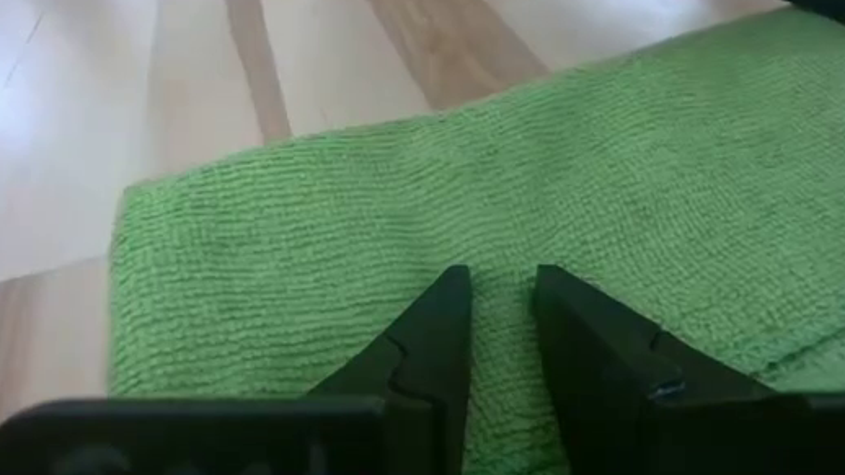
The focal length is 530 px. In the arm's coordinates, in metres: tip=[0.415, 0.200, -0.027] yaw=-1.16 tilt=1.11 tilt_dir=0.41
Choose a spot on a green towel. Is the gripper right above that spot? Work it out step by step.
Green towel: pixel (583, 208)
Spot straight below the gripper: (502, 284)
Offset right in the image ~ 0.018 m
Offset up in the image ~ 0.016 m
Image right, in the arm's axes = (cos(yaw), sin(yaw)) = (cos(-1.16), sin(-1.16)) = (0.399, -0.917)
Image up, in the arm's axes = (-sin(yaw), cos(yaw)) = (0.917, 0.399)
Move = offset right * image right + offset up * image up = 0.018 * (0.399, -0.917) + 0.016 * (0.917, 0.399) = (0.022, -0.010) m
Goal = tip + move = (0.415, 0.200) + (0.022, -0.010) = (0.437, 0.190) m
Length of the move = sqrt(0.022**2 + (-0.010)**2) = 0.024 m
Lined up (within 0.02 m)? 0.024 >= 0.02, so no
